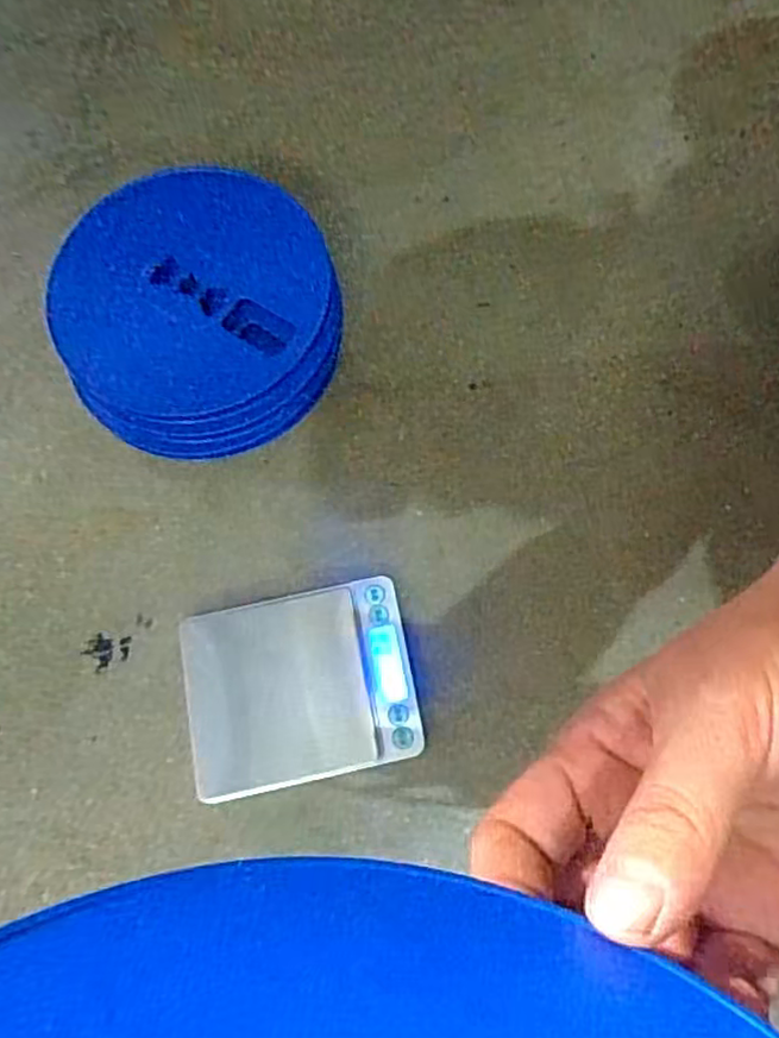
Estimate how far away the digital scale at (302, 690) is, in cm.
43.5
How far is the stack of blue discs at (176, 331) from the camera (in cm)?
48.9
